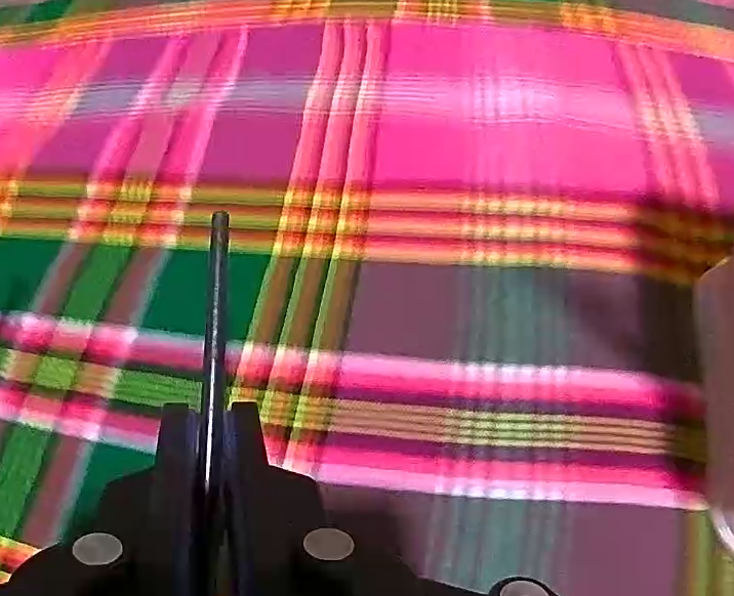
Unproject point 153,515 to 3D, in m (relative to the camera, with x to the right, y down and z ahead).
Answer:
(-0.029, 0.032, 0.084)

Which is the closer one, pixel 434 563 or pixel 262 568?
pixel 262 568

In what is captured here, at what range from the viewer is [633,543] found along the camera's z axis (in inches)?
6.00

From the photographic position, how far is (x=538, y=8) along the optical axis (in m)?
0.287

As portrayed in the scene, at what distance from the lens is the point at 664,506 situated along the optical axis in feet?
0.516

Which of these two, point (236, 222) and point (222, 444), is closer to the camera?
point (222, 444)

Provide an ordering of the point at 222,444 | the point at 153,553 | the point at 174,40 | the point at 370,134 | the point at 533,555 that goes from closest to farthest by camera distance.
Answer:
the point at 153,553
the point at 222,444
the point at 533,555
the point at 370,134
the point at 174,40

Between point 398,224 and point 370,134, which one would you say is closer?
point 398,224

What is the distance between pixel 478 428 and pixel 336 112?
0.139 metres

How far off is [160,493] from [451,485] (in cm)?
9.6

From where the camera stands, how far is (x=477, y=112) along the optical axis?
24.3 centimetres

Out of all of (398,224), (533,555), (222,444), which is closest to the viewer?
(222,444)

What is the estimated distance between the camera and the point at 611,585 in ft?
0.481

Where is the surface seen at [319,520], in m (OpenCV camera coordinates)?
(-0.006, 0.033, 0.091)

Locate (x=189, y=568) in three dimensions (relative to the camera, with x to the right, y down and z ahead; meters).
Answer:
(-0.022, 0.036, 0.076)

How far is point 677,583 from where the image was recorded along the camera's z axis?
0.145 metres

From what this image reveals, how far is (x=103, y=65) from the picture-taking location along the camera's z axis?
28.1cm

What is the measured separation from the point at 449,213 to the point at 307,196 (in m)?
0.051

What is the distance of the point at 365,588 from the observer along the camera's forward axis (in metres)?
0.075

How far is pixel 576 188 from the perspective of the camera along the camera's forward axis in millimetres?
219

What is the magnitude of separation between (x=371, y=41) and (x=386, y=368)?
163 mm

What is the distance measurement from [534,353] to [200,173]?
139 mm

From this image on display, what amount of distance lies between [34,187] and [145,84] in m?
0.073
